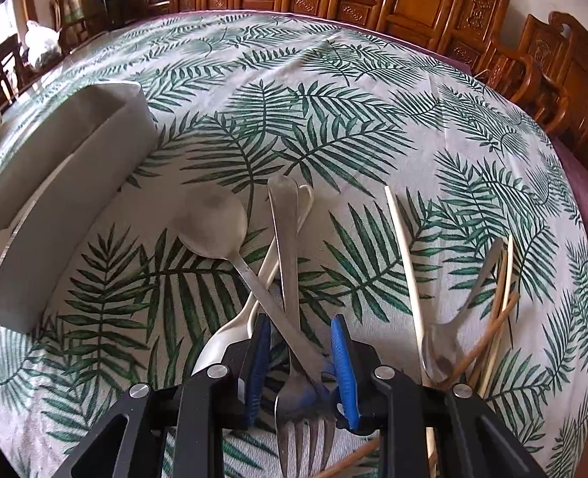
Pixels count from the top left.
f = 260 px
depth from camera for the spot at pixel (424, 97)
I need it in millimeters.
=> 270 mm.
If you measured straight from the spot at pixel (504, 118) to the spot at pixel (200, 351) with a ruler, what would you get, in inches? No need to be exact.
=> 21 in.
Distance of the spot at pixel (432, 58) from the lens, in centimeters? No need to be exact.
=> 37 cm.
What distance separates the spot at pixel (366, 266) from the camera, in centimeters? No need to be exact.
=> 15 cm.
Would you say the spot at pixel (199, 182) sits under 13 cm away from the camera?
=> No.
